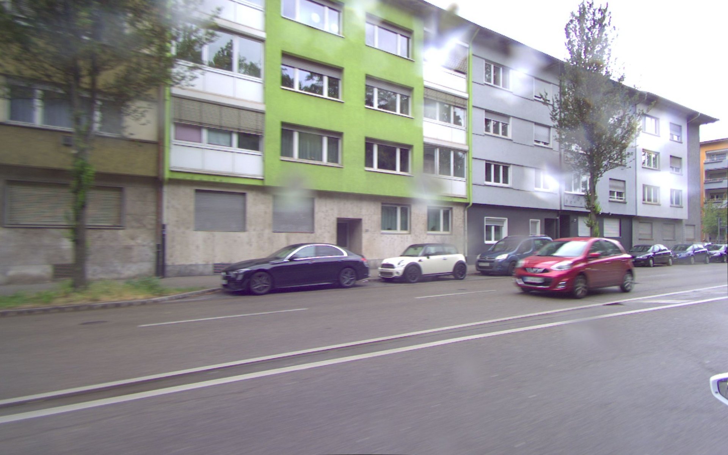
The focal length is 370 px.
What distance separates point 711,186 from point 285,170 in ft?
220

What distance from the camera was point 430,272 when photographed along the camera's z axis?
46.5ft

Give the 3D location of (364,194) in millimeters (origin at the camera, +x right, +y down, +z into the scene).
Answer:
(-119, -1640, 17916)

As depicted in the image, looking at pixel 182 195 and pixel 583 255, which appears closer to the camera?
pixel 583 255

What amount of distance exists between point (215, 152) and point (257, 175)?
1.73 metres

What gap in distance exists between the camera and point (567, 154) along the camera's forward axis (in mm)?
26451

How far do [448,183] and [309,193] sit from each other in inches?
328

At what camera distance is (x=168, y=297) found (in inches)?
385

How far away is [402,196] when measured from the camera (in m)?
19.1

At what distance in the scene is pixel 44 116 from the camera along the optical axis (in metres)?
11.8

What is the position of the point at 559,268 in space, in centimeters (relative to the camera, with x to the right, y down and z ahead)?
(513, 97, 996)

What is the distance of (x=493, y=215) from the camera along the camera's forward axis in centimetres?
2301

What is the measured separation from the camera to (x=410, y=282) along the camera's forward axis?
13.5 meters

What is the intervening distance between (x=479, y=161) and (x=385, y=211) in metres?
7.07

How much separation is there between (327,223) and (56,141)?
32.1 feet

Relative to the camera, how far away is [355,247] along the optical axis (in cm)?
1811

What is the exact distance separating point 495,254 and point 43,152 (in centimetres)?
1674

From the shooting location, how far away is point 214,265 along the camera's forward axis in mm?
14306

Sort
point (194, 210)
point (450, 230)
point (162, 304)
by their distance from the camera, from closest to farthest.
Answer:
point (162, 304)
point (194, 210)
point (450, 230)

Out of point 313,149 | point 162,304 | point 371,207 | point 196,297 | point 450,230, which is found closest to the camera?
point 162,304

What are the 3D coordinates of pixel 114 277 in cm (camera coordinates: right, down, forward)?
(-853, 153, 1260)

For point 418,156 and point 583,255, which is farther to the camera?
point 418,156
